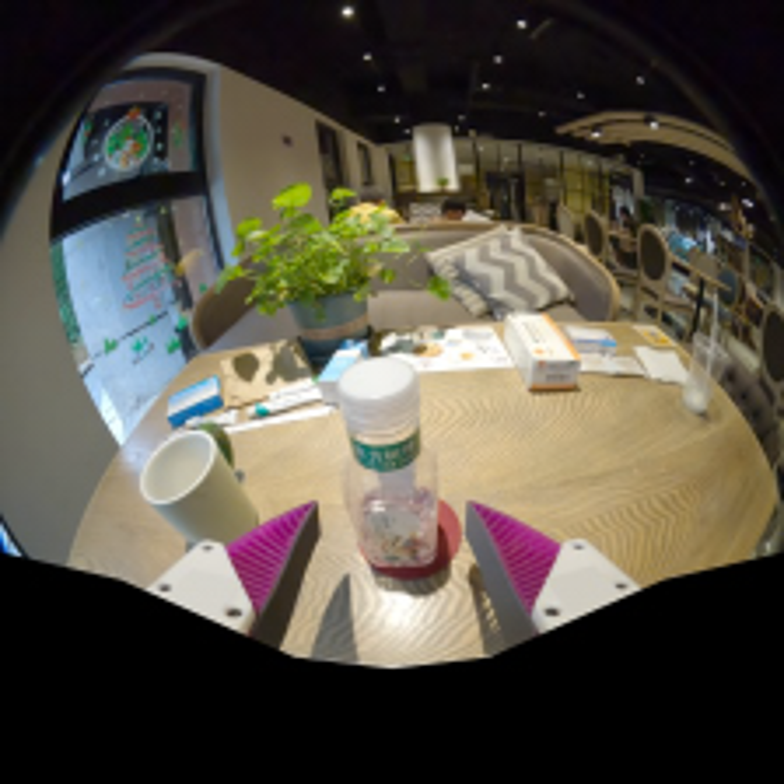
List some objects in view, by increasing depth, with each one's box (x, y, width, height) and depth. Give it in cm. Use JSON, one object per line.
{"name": "clear plastic bottle", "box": [340, 357, 98, 210], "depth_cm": 15.9}
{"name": "white cup", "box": [140, 430, 119, 112], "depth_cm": 23.5}
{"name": "red round coaster", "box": [368, 500, 94, 81], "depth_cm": 23.5}
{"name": "white orange tissue box", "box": [504, 315, 77, 77], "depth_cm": 35.9}
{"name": "green potted plant", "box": [217, 182, 193, 186], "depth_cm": 40.0}
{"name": "blue small box", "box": [168, 374, 56, 53], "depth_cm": 41.6}
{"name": "blue small box", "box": [318, 346, 50, 60], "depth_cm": 41.8}
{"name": "grey zigzag pillow", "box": [452, 231, 122, 87], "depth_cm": 110.2}
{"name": "wooden chair", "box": [189, 276, 67, 74], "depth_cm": 116.4}
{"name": "grey sofa", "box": [192, 224, 428, 126], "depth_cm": 122.2}
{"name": "wooden chair", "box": [584, 210, 25, 56], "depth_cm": 206.8}
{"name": "wooden chair", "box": [556, 203, 22, 39], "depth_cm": 284.1}

